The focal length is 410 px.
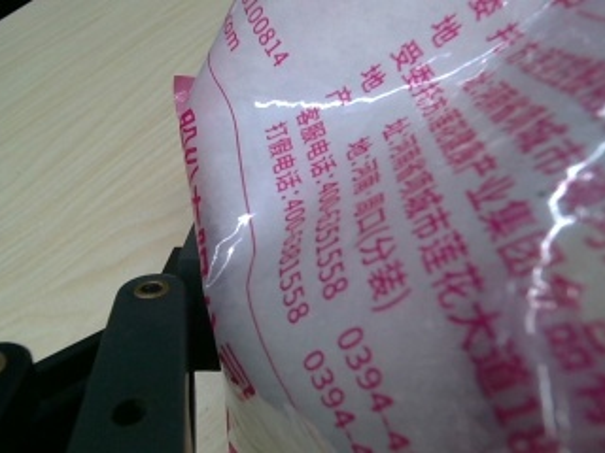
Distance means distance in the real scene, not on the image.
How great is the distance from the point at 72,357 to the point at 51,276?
0.15 m

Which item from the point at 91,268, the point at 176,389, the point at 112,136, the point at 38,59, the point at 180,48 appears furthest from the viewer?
the point at 38,59

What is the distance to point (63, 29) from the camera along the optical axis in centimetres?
33.2

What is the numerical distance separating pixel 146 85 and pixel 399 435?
0.870 ft

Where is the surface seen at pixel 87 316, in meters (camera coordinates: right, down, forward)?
(-0.097, 0.041, 0.180)

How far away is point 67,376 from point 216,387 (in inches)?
3.49

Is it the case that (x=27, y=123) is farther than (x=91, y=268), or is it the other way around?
(x=27, y=123)

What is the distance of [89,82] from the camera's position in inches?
11.03

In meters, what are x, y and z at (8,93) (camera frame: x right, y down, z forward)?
(-0.225, -0.102, 0.299)

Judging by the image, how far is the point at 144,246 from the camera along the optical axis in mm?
193

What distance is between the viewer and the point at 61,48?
1.037 ft

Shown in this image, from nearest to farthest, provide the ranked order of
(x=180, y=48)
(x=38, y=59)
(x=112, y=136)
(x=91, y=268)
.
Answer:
1. (x=91, y=268)
2. (x=112, y=136)
3. (x=180, y=48)
4. (x=38, y=59)

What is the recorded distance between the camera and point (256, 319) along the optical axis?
0.242 feet

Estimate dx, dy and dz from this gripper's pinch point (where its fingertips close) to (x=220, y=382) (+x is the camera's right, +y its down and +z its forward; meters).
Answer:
(-0.035, 0.056, 0.040)

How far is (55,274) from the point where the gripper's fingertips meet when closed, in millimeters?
154

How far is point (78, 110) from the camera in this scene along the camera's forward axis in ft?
0.87

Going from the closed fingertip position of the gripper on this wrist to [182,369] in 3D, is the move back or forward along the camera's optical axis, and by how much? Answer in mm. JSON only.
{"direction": "back", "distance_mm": 51}

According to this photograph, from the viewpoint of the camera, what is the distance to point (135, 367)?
61mm

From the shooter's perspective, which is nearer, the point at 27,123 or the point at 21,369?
the point at 21,369

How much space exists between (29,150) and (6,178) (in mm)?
23

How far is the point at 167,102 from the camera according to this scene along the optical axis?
24.7 centimetres

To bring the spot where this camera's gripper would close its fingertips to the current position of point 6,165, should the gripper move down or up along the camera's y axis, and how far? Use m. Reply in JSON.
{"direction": "up", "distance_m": 0.042}

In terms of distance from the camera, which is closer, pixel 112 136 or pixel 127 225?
pixel 127 225

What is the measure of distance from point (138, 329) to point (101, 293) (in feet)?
0.44

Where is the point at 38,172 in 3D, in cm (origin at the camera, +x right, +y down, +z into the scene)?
(-16.2, -3.3, 24.2)

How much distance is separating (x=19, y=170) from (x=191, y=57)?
13.1 cm

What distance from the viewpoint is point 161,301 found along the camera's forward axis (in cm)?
7.8
